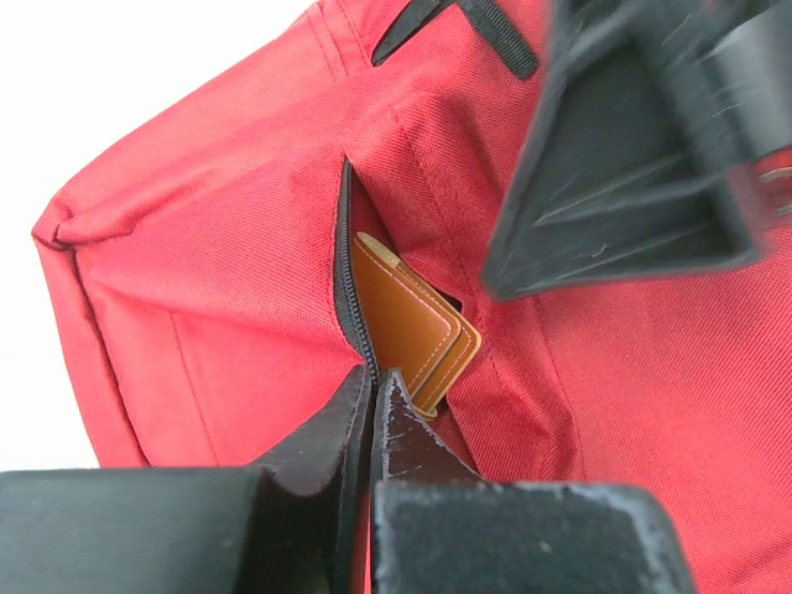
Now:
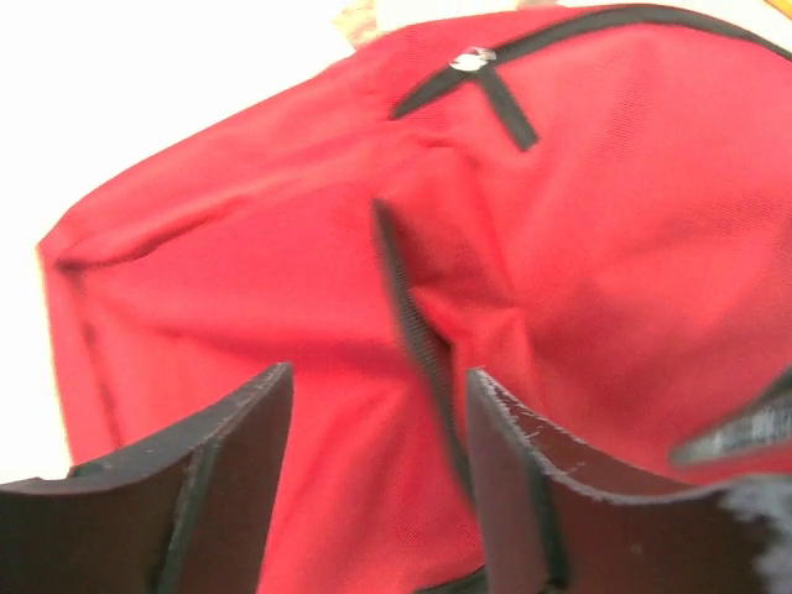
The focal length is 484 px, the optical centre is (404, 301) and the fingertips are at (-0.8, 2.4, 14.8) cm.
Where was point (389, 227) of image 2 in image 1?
[354, 191]
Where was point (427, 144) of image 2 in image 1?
[410, 86]
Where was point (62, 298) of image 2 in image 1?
[62, 278]
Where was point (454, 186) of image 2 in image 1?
[442, 130]
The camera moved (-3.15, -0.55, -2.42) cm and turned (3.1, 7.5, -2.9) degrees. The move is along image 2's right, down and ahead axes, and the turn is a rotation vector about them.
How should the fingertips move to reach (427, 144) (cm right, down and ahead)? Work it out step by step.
Same point in image 1: (410, 86)
Lens distortion: small
Without the rotation = (410, 86) rotated by (-3.1, -7.5, 2.9) degrees = (357, 115)
Parallax in x = 357 - 427 = -70 px
Pixels from centre = 357 - 404 = -47 px
Depth = (focal length × move right - pixels from centre × move ahead) / parallax = (484 × (-3.15) - (-47) × (-2.42)) / (-70) = (-1524.6 - 113.74) / (-70) = -1638.34 / (-70) = 23.4 cm
Right of the camera = (x - centre x) × depth / focal length = (427 - 404) × 23.4 / 484 = 1.1 cm
Down from the camera = (y - centre y) × depth / focal length = (144 - 301) × 23.4 / 484 = -7.6 cm
From the fingertips = (right, down, depth) - fingertips = (1.1, -7.6, 23.4) - (-0.8, 2.4, 14.8) = (1.9, -10.0, 8.6) cm
Between the fingers? no
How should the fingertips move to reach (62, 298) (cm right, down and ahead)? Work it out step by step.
Same point in image 1: (62, 278)
Lens distortion: small
Without the rotation = (62, 278) rotated by (-3.1, -7.5, 2.9) degrees = (-41, 282)
Parallax in x = -41 - 62 = -103 px
Pixels from centre = -41 - 404 = -445 px
Depth = (focal length × move right - pixels from centre × move ahead) / parallax = (484 × (-3.15) - (-445) × (-2.42)) / (-103) = (-1524.6 - 1076.9) / (-103) = -2601.5 / (-103) = 25.3 cm
Right of the camera ≈ -18.2 cm
Down from the camera ≈ -0.1 cm
From the fingertips = (right, down, depth) - fingertips = (-18.2, -0.1, 25.3) - (-0.8, 2.4, 14.8) = (-17.4, -2.5, 10.5) cm
Between the fingers? no
